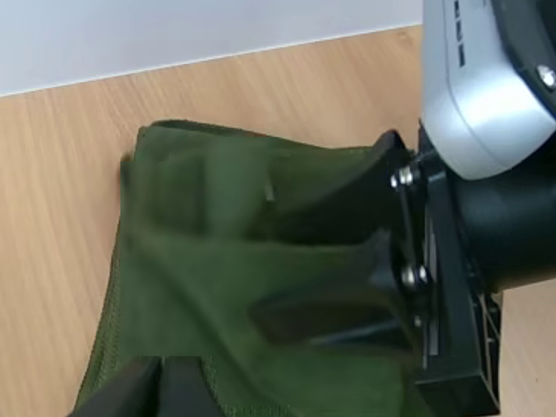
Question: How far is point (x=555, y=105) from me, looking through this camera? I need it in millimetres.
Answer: Around 154 millimetres

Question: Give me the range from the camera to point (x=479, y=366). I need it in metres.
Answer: Around 0.170 metres

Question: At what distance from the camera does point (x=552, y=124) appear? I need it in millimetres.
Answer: Around 155 millimetres

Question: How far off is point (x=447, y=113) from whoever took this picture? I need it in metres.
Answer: Around 0.159 metres

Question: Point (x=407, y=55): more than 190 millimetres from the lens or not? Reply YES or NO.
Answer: YES

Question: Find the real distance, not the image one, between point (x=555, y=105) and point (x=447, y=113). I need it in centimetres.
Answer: Around 2.5 centimetres

